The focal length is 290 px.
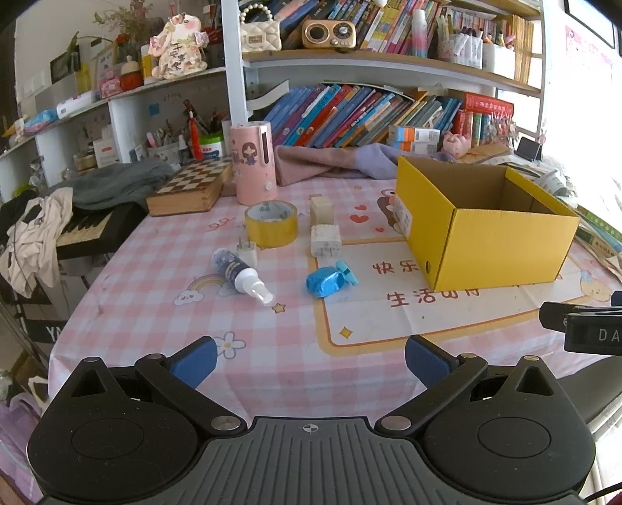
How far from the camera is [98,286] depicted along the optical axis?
0.383 meters

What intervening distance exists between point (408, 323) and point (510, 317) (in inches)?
5.78

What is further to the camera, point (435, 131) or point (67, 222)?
point (435, 131)

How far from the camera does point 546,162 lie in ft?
2.180

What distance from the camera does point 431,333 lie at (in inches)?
11.91

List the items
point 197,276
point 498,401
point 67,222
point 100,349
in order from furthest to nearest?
1. point 67,222
2. point 197,276
3. point 100,349
4. point 498,401

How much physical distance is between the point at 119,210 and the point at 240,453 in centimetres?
69.1

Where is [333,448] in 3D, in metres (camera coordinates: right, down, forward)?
(0.004, 0.038, 0.052)

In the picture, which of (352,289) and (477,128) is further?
(477,128)

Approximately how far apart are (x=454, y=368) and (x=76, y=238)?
74.0cm

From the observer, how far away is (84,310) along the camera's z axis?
0.337 metres

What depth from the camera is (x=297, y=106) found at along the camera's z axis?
2.400 feet

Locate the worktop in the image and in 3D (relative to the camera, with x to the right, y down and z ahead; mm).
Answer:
(272,373), at (-40, 103, 273)

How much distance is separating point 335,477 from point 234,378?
0.255m

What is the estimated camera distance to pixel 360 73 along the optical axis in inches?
32.26

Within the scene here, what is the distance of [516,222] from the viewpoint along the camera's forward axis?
286 mm

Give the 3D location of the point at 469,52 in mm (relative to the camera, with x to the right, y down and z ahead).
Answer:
(431, -595, 542)

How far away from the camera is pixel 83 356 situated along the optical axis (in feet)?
0.890
